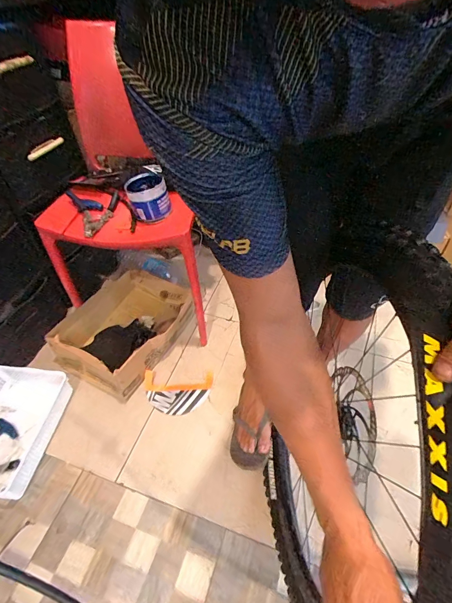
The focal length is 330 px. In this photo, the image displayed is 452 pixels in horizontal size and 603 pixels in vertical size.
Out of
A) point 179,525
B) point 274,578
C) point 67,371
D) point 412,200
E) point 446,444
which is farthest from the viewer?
point 67,371

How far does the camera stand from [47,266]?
1.147 m

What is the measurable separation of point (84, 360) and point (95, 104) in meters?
0.763

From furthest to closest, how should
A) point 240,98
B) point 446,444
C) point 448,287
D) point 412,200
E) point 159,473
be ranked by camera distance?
point 159,473 > point 412,200 > point 448,287 > point 446,444 > point 240,98

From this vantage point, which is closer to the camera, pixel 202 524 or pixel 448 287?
pixel 448 287

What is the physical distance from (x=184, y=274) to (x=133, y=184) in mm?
544

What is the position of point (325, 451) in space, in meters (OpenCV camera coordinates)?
(0.109, 0.164, 0.359)

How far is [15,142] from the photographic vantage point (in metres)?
0.924

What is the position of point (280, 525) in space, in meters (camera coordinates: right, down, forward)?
(0.118, 0.482, 0.709)

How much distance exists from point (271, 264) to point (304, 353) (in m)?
0.118

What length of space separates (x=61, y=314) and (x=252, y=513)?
96.5cm

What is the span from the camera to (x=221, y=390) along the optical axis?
1001mm

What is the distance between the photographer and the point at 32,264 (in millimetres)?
1063

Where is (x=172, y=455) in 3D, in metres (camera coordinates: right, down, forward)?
(-0.145, 0.417, 0.887)

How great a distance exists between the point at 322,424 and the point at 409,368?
2.523 feet

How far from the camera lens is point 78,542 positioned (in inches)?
29.91

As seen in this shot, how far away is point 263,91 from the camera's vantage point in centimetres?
21.6

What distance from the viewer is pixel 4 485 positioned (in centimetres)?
81.6

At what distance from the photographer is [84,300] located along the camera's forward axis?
117.8 cm

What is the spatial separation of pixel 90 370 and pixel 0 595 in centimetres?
51.2

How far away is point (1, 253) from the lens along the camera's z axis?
873 mm

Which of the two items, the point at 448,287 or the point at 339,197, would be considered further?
the point at 339,197

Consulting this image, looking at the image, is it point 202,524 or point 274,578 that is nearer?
point 274,578
